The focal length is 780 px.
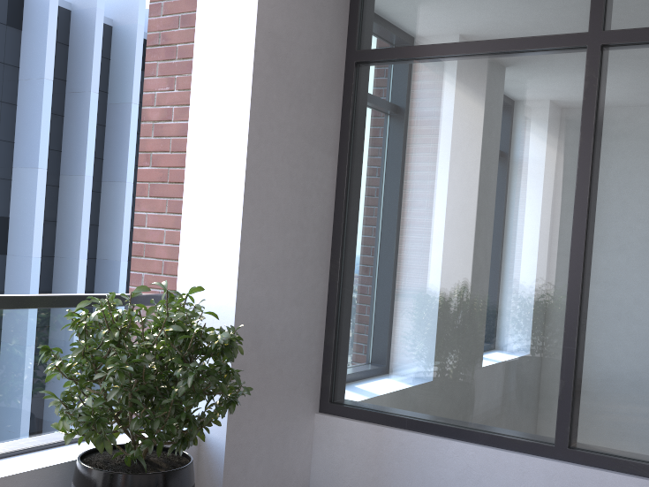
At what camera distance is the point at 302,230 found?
389 cm

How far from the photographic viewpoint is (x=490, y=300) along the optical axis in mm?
3699

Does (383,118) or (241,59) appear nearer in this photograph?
(241,59)

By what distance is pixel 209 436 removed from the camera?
3500 millimetres

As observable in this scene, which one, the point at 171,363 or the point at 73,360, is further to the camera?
the point at 73,360

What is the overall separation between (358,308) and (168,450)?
1382 millimetres

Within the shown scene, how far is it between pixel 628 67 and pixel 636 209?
0.62 metres

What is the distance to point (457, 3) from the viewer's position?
152 inches

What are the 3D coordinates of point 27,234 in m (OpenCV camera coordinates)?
(-22.62, -0.66, 59.83)

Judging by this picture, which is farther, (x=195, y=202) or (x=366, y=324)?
(x=366, y=324)

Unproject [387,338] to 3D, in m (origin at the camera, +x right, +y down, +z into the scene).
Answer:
(0.32, 0.48, 3.97)

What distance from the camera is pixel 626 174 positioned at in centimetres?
341

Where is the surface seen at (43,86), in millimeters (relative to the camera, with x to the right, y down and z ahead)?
(-21203, -11855, 59616)

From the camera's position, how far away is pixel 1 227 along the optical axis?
6044cm

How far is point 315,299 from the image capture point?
4033 millimetres

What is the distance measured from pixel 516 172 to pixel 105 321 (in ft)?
6.61

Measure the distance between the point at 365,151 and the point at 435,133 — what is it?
1.31 ft

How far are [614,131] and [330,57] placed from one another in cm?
144

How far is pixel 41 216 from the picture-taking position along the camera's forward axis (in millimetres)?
60043

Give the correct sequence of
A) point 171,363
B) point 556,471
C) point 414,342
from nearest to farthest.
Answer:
point 171,363, point 556,471, point 414,342

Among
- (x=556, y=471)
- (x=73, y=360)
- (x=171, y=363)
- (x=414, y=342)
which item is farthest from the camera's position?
(x=414, y=342)

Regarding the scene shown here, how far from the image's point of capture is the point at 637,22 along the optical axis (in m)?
3.42

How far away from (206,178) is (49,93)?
61.1 meters
